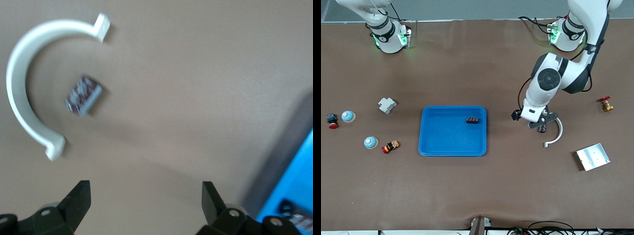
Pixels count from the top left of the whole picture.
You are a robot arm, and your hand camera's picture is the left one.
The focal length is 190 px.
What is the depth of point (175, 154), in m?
0.279
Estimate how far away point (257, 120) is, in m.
0.268
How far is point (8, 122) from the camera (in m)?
0.275
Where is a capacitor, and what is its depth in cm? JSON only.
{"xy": [83, 95], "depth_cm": 23.7}
